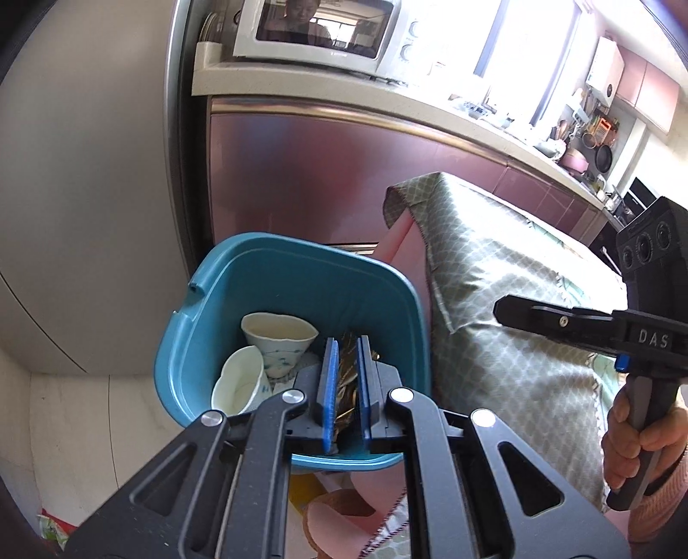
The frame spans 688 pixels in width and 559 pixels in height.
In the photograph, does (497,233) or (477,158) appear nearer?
(497,233)

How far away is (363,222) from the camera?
0.59m

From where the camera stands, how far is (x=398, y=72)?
506 mm

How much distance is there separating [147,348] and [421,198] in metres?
0.70

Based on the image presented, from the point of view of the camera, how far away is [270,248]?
0.801ft

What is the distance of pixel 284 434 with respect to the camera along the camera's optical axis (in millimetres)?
64

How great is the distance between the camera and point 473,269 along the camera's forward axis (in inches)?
8.22

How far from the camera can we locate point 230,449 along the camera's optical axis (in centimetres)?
6.1

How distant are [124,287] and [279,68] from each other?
0.47 m

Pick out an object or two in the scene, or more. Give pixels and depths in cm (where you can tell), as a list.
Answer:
- counter [430,107]: 40.8 cm
- microwave [318,32]

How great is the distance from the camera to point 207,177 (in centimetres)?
38.9

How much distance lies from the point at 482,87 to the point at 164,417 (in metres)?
1.73

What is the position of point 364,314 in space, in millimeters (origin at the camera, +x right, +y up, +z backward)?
(19, -40, -288)

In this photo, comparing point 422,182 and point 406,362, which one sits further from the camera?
point 422,182

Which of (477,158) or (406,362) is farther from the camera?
(477,158)

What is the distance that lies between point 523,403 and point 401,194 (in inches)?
12.57

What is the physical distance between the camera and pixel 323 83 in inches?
12.83

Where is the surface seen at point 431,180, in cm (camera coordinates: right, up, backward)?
(12.4, 14.3, -36.0)
